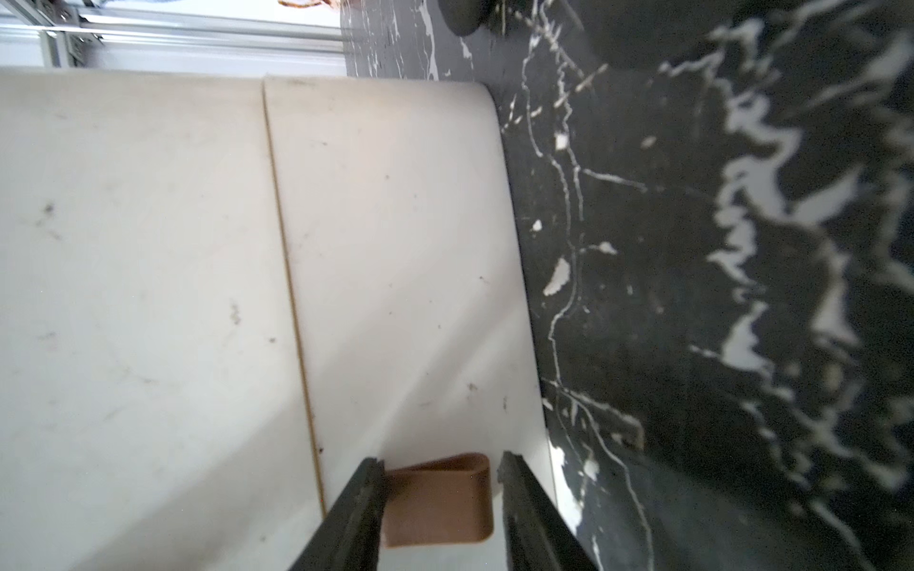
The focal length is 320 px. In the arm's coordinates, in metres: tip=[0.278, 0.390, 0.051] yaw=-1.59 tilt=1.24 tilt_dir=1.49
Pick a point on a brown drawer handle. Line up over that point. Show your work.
Brown drawer handle: pixel (439, 500)
Where the gripper would land: (445, 472)
Gap right in the picture ≈ 0.007 m
Gap up in the picture ≈ 0.000 m
Picture right, in the arm's axes = (cos(yaw), sin(yaw)) = (cos(-1.59), sin(-1.59)) = (-0.019, -1.000)
Picture up, in the arm's axes = (-sin(yaw), cos(yaw)) = (1.000, -0.019)
Move = gap right × picture right + gap up × picture up = 0.007 × (-0.019, -1.000) + 0.000 × (1.000, -0.019) = (0.000, -0.007) m
New position = tip + move = (0.278, 0.390) + (0.000, -0.007) = (0.278, 0.383) m
Distance to move = √(0.000² + (-0.007)²) = 0.007 m
Already lined up (within 0.02 m)? 0.007 < 0.02, so yes
